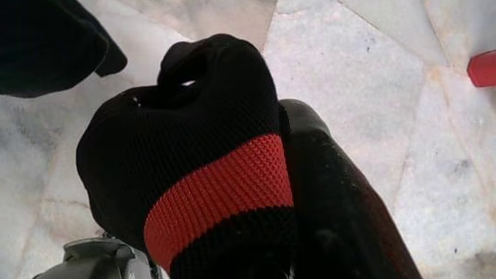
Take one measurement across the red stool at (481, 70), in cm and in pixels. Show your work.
True span ≈ 6.0 cm
Opposite edges: (481, 54), (481, 86)
Span in the image = 86 - 54 = 32 px
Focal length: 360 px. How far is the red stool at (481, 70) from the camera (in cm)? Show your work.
Distance from the camera = focal length * true span / span in the image = 360 * 6.0 / 32 = 67.5 cm
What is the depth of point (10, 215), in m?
0.559
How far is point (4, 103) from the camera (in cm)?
57.3
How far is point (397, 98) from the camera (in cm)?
67.6
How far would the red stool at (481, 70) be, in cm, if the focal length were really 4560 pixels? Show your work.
Distance from the camera = focal length * true span / span in the image = 4560 * 6.0 / 32 = 855.0 cm
